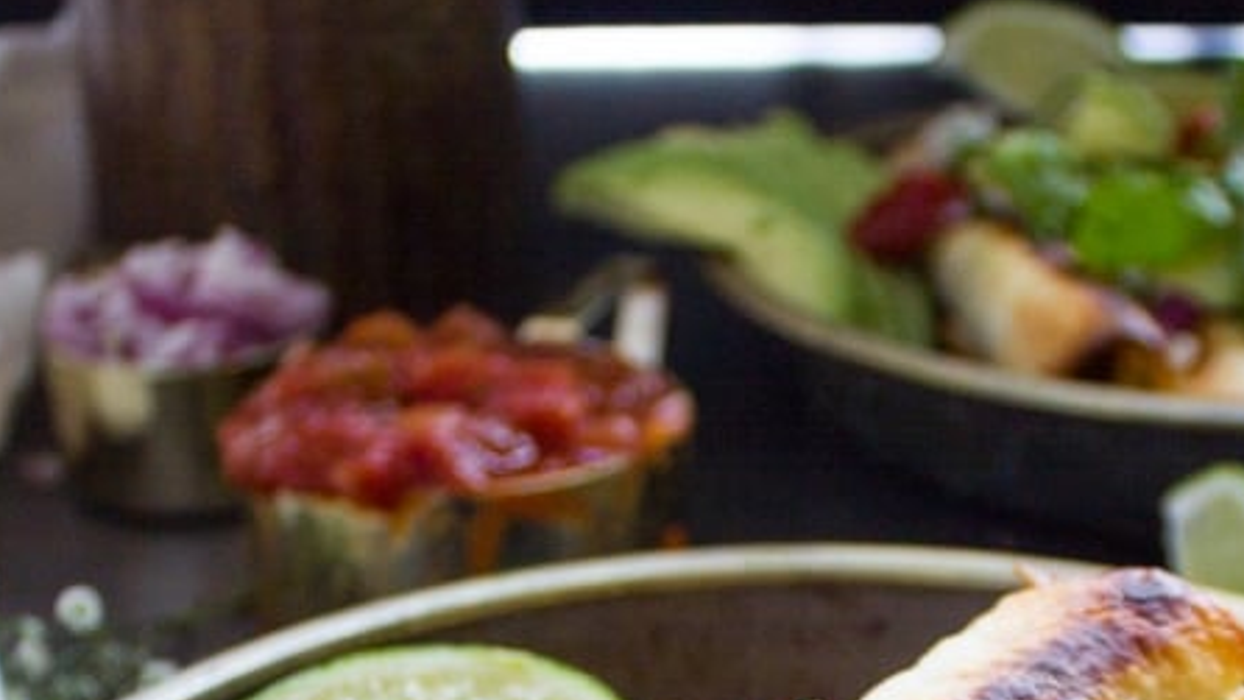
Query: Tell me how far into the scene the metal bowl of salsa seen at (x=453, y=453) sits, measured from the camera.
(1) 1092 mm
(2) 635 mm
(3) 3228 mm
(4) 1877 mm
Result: 2
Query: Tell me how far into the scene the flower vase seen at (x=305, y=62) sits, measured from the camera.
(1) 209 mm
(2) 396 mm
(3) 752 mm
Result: 3
